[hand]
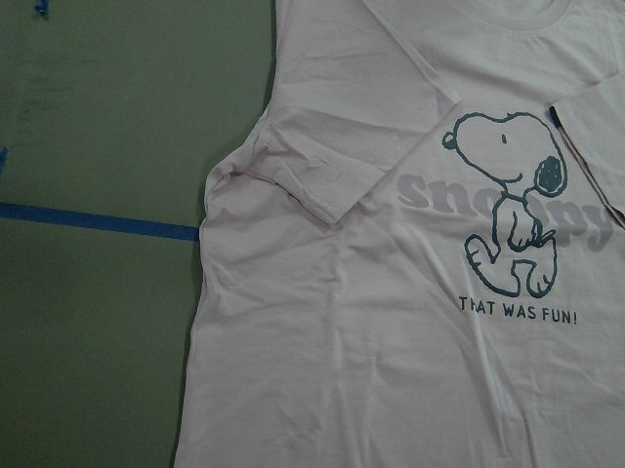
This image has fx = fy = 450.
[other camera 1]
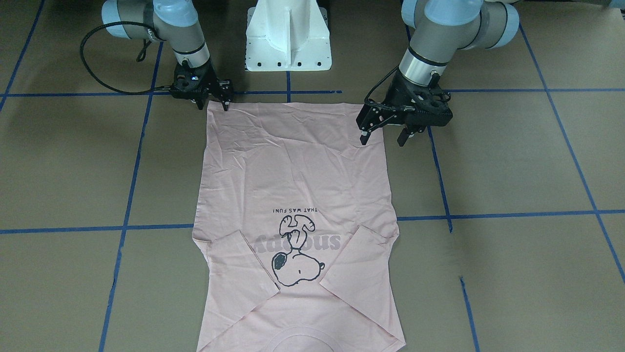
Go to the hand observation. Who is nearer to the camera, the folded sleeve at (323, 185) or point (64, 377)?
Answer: Point (64, 377)
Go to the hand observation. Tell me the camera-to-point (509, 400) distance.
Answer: About 340 mm
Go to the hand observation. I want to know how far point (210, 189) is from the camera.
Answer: About 326 mm
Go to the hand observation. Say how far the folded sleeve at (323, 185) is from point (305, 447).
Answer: About 186 mm
